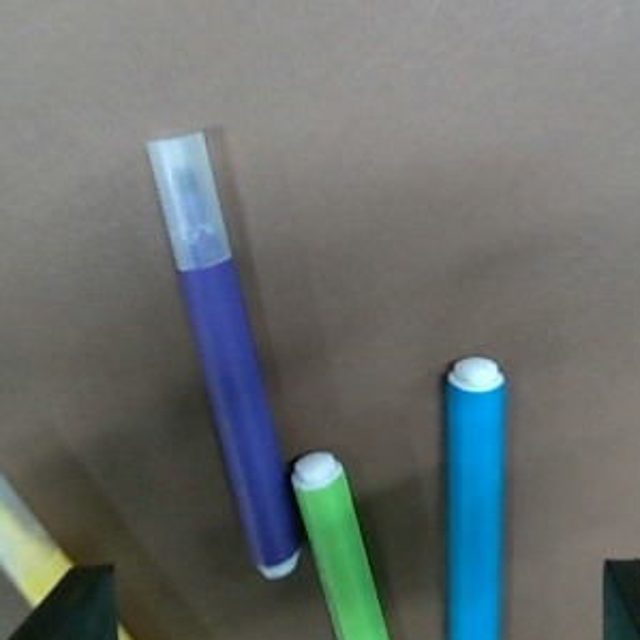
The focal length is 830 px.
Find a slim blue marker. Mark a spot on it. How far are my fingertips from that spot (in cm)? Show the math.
Where the fingertips would meet: pixel (361, 579), depth ≈ 16.4 cm
Slim blue marker: pixel (474, 559), depth ≈ 24.2 cm
Forward = object depth - fingertip depth = 24.2 - 16.4 = 7.8 cm
Right of the fingertips ≈ 2.8 cm
Down from the fingertips ≈ 2.3 cm
Straight-line distance = √(forward² + right² + down²) = √(7.8² + 2.8² + 2.3²) = 8.6 cm
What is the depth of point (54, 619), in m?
0.128
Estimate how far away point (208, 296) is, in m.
0.223
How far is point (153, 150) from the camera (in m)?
0.218
